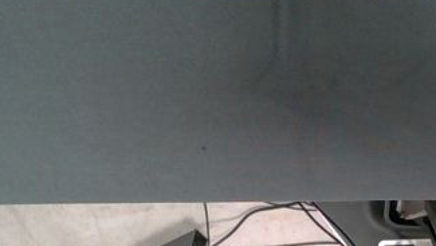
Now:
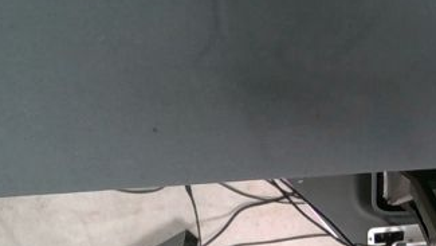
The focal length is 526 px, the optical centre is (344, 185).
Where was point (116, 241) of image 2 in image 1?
[125, 236]
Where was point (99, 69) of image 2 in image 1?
[157, 88]
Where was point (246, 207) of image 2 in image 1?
[256, 211]
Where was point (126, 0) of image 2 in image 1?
[191, 25]
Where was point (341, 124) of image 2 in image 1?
[386, 153]
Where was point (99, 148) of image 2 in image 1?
[148, 163]
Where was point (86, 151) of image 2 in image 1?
[135, 165]
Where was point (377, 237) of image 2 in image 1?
out of view
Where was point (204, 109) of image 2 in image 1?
[254, 131]
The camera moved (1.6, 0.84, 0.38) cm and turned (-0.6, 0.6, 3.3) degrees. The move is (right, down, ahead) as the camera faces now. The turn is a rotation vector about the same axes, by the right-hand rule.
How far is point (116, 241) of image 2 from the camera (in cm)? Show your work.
Same point in image 1: (125, 236)
Lens distortion: small
Corrected for the turn = (125, 236) rotated by (0.6, -0.6, -3.3) degrees = (122, 243)
Parallax in x = 122 − 116 = 6 px, too small to triangulate
Estimated depth ≈ 147.9 cm
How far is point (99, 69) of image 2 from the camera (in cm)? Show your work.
Same point in image 1: (157, 88)
Lens distortion: small
Corrected for the turn = (157, 88) rotated by (0.6, -0.6, -3.3) degrees = (145, 93)
Parallax in x = 145 − 99 = 46 px
Pixels from centre = 145 − 344 = -199 px
Depth = (focal length × move right − pixels from centre × move ahead) ÷ parallax = (526 × 1.6 − (-199) × 0.38) ÷ 46 = (841.6 − (-75.62)) ÷ 46 = 917.22 ÷ 46 = 19.9 cm
